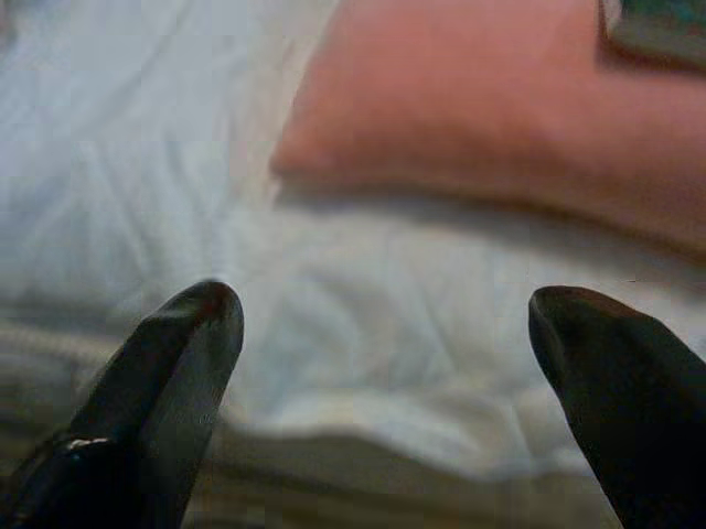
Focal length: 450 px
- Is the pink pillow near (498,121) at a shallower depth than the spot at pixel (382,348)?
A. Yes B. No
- A. Yes
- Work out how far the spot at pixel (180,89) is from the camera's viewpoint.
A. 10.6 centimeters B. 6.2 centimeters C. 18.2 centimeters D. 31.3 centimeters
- D. 31.3 centimeters
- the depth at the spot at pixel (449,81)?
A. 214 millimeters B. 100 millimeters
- A. 214 millimeters
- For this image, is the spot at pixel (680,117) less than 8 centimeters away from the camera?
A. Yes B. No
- B. No
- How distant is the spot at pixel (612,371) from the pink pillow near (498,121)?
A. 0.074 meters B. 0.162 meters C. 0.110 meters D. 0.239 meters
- B. 0.162 meters
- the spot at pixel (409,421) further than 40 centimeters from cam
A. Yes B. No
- B. No
